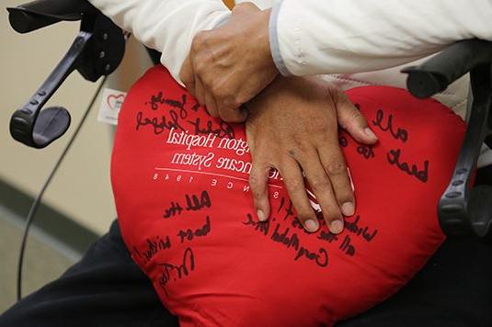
[request] Estimate how far from the lens the wheelchair brake lever at pixel <51, 117> is. Roughly is fine. Answer in a sentence.
[reply] Measured from the camera, the wheelchair brake lever at pixel <51, 117> is 5 feet away.
